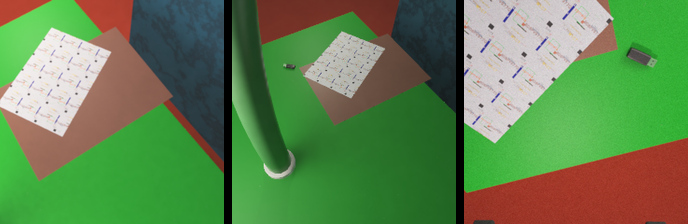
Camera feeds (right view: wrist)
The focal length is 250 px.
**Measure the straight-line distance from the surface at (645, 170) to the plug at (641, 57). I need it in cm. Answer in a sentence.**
The surface at (645, 170) and the plug at (641, 57) are 105.0 cm apart.

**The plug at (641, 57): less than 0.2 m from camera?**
No.

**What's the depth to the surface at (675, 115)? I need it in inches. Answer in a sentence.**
Seen from the camera, the surface at (675, 115) lies at a depth of 16.8 in.

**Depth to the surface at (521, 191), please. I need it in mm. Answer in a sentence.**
Measured from the camera, the surface at (521, 191) is 1371 mm away.

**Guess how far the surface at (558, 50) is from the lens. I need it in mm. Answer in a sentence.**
The estimated depth of the surface at (558, 50) from the camera is 369 mm.

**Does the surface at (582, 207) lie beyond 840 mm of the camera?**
Yes.

